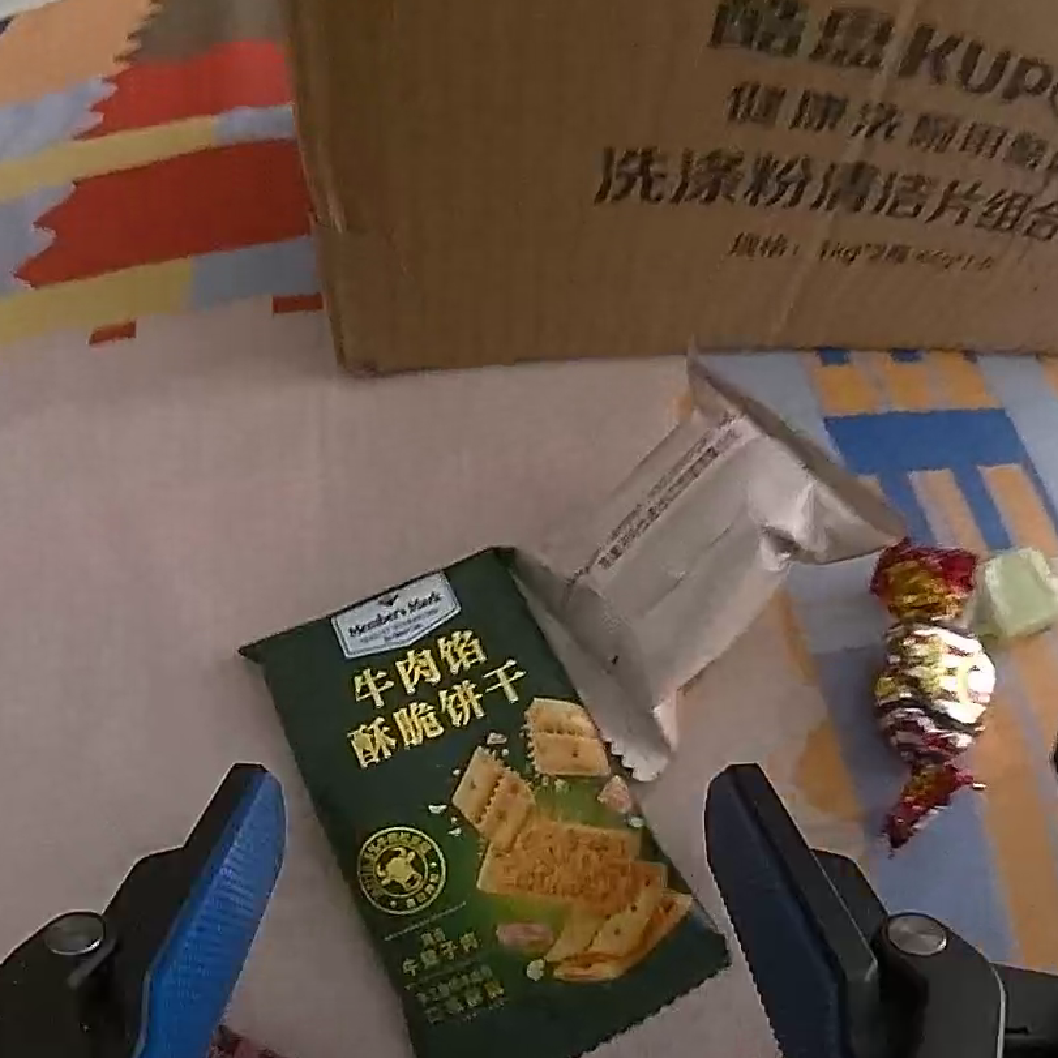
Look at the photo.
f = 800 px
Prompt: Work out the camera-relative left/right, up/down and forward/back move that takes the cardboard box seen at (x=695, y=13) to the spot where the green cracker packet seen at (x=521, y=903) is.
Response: 28 mm to the left, 140 mm down and 12 mm forward

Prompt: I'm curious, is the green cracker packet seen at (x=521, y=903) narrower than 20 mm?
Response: No

